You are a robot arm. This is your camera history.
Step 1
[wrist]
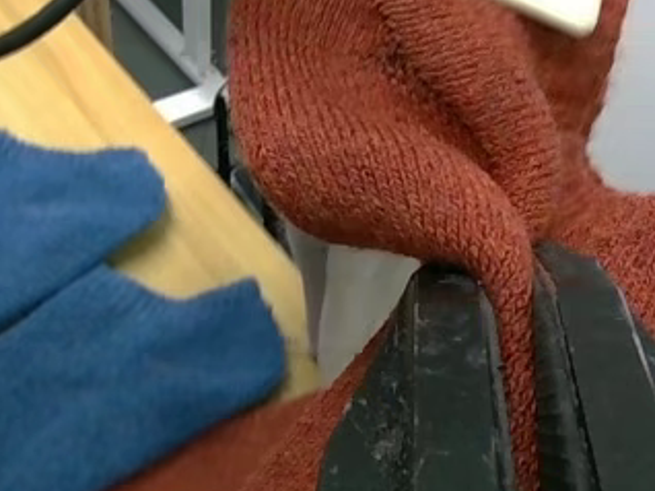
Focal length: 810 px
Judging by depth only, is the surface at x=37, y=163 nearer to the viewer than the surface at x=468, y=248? no
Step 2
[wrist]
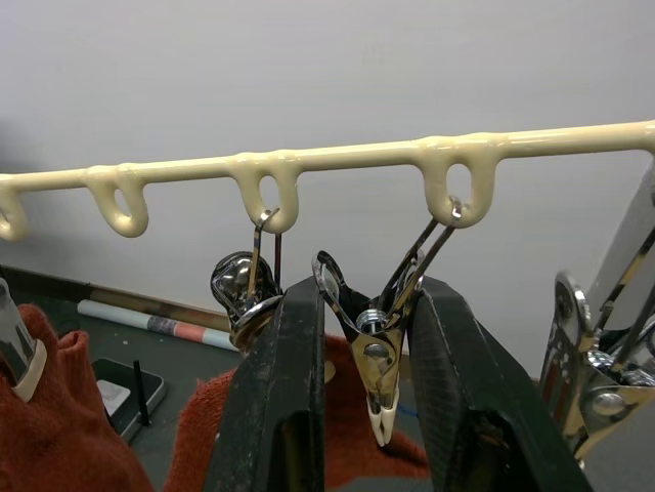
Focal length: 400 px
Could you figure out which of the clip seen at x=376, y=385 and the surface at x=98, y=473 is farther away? The more distant is the surface at x=98, y=473.
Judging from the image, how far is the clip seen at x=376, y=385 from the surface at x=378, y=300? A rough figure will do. Just about 24mm.
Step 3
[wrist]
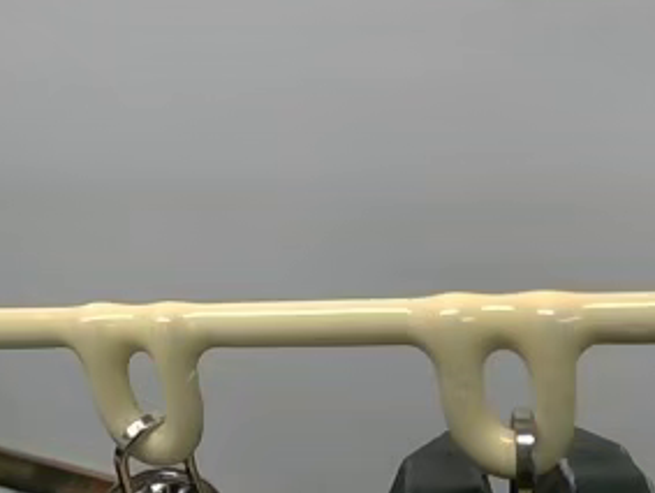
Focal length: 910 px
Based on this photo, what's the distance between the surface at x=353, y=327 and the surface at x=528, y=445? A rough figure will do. Roughly 21mm.
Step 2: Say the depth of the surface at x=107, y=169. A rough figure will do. It's roughly 90mm from the lens.
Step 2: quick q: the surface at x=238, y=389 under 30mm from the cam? no
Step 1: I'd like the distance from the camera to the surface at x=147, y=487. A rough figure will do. Its depth is about 280mm.
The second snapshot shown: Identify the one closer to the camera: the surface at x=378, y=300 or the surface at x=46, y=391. The surface at x=378, y=300 is in front.
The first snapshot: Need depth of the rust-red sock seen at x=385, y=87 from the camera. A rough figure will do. It's 99mm away.
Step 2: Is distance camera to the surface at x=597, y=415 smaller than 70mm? no
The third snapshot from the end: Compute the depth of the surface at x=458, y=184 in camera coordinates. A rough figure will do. Roughly 91mm.
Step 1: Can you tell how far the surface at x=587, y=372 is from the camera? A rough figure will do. Looks like 70mm.
